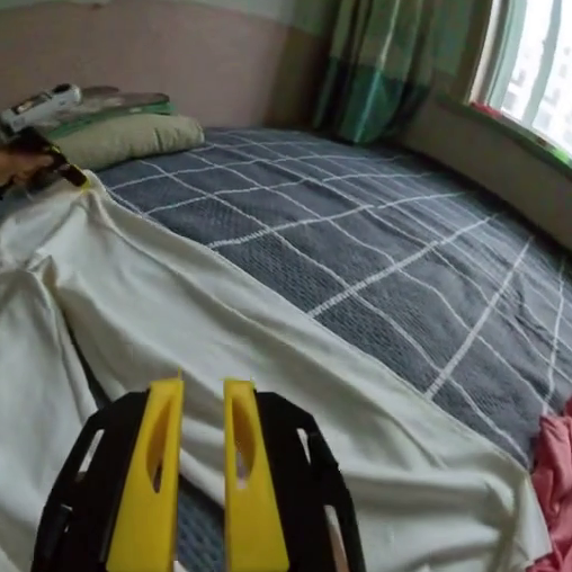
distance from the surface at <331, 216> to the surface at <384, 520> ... 569 mm.
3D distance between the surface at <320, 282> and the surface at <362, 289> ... 67 mm.
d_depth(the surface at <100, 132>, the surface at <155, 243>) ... 243 mm.
